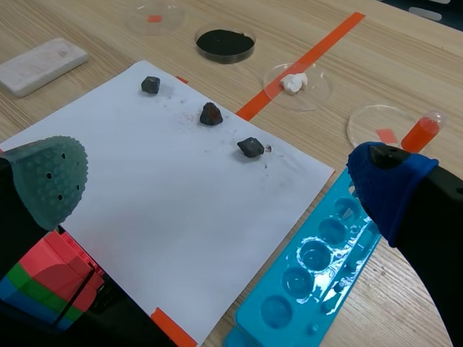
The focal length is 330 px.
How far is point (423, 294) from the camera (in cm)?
27.2
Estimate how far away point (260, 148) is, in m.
0.34
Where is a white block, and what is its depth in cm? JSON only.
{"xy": [33, 68], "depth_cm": 40.6}
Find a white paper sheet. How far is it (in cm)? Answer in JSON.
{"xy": [181, 217], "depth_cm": 30.7}
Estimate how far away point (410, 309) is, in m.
0.27
